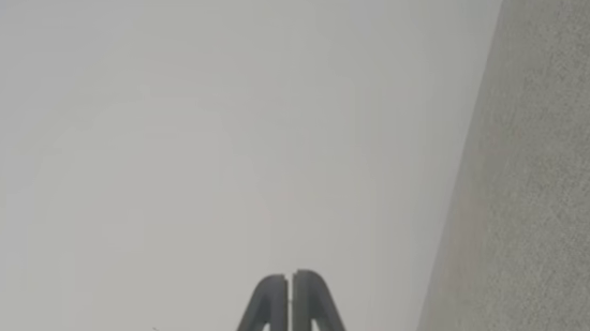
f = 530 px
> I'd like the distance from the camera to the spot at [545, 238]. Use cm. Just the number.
26.0
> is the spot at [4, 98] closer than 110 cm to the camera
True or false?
True
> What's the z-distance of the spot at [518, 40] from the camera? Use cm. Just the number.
32.1
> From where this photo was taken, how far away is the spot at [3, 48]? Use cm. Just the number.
48.1
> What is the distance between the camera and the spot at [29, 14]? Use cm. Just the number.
47.2
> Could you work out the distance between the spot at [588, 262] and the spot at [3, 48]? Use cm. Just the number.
48.7
